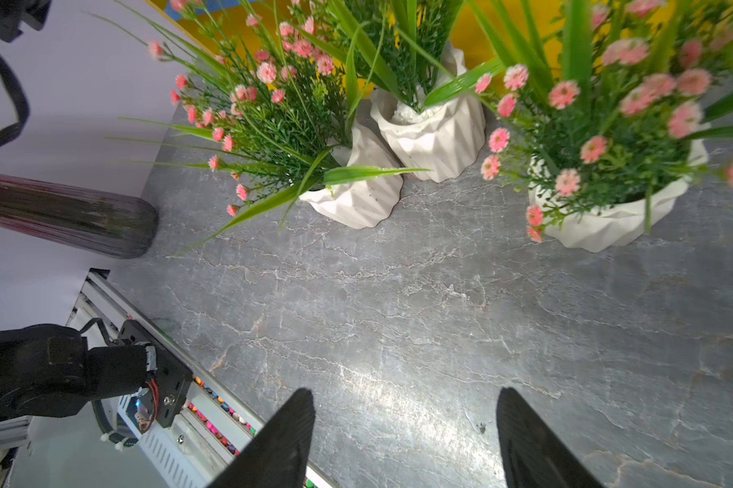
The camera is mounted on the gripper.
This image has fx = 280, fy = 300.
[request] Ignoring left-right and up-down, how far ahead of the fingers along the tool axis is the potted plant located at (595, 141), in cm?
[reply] 5.6 cm
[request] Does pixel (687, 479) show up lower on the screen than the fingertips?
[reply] Yes
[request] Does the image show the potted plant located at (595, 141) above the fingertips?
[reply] Yes
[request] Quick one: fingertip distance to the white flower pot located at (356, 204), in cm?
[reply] 19.3 cm
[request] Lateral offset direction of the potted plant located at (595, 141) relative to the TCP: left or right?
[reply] Right
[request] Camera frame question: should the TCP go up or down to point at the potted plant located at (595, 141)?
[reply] Up
